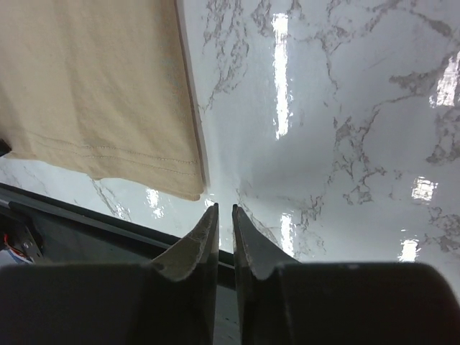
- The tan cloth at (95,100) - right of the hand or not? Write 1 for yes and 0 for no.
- 0
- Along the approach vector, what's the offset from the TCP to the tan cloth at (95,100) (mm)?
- 80mm
